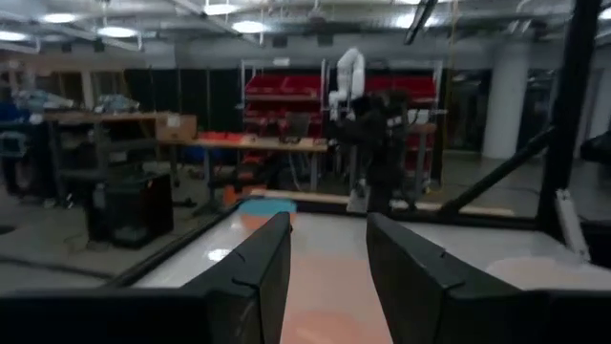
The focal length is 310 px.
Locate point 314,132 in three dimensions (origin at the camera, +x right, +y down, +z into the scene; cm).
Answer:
(7.5, -47.8, 347.3)

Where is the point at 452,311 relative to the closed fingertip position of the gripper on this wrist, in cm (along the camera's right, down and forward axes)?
(1.7, 0.6, -5.2)

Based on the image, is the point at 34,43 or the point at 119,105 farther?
the point at 34,43

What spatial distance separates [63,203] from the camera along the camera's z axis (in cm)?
322.7

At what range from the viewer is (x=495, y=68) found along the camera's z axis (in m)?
4.48

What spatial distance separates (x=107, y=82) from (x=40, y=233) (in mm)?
2797

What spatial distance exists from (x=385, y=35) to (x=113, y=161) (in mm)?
4057

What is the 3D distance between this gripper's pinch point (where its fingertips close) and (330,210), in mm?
676

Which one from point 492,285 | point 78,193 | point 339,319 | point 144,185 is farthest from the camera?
point 78,193

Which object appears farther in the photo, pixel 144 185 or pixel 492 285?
pixel 144 185

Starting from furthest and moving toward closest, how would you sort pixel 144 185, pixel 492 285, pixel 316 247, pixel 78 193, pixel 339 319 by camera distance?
1. pixel 78 193
2. pixel 144 185
3. pixel 316 247
4. pixel 339 319
5. pixel 492 285

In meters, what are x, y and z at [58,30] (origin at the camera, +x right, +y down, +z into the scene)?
(-3.681, -2.139, 4.516)

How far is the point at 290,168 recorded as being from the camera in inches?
128.18

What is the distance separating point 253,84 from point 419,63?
257.9 centimetres

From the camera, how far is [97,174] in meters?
2.81

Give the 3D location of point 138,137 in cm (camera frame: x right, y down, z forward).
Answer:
(-199.7, -44.8, 363.2)

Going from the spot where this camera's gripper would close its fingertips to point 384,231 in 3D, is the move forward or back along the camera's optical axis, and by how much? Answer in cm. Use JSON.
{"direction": "back", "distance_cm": 2.0}

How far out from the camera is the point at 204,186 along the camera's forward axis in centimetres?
385.0

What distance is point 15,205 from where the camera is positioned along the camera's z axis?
3.21 m

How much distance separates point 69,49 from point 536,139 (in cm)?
621.9

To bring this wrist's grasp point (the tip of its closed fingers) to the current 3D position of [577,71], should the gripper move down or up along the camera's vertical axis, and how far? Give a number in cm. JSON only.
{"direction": "up", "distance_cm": 22.7}

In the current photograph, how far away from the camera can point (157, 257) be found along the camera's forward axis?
20.74 inches

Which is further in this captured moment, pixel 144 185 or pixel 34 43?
pixel 34 43

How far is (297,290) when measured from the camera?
460mm

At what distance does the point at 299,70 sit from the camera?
11.987 ft

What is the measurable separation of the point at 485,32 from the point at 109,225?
521.4 cm

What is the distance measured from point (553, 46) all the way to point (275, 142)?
434.4 cm
